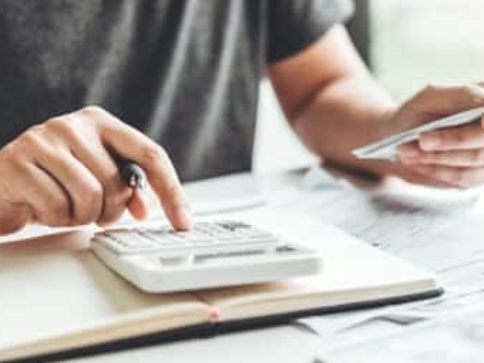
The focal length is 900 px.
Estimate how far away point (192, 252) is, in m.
0.60
